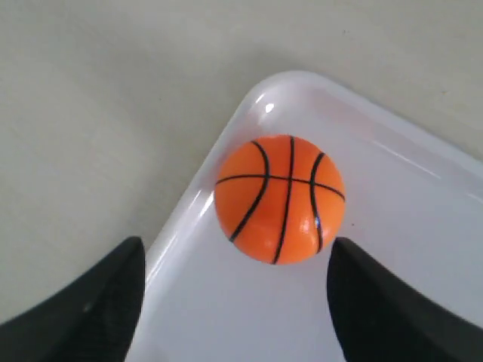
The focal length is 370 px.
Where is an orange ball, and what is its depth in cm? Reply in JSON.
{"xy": [279, 197], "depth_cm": 14.6}
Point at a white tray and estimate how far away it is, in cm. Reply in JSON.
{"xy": [407, 250], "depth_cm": 18.6}
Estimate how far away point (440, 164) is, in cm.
18.5
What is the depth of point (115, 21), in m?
0.228
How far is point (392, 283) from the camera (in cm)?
8.9
